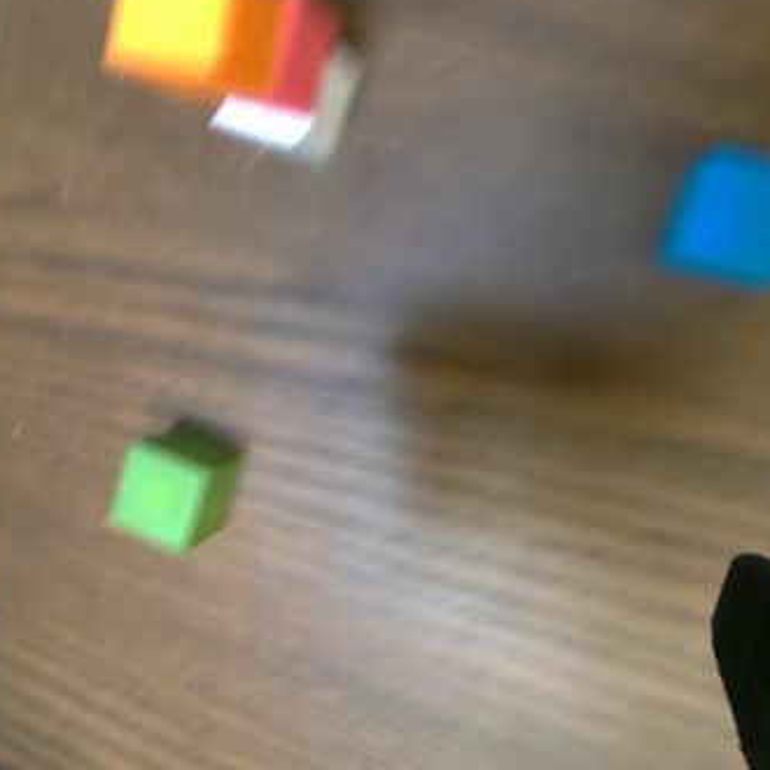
- To start with the leftmost of the two items in the image, which should the arm pick up, the red-and-white cube @ (299,73) or the green cube @ (176,491)?
- the green cube
- If the red-and-white cube @ (299,73) were moved halfway toward the small blue cube @ (743,215), would it then be left of the small blue cube @ (743,215) in the camera's view?
- yes
- Would the claim 'the small blue cube @ (743,215) sits to the left of the green cube @ (176,491) from the camera's view' be a mistake?
- yes
- Cropping away the lower part of the picture bit by bit, which of the small blue cube @ (743,215) or the red-and-white cube @ (299,73) is the last to remain?
- the red-and-white cube
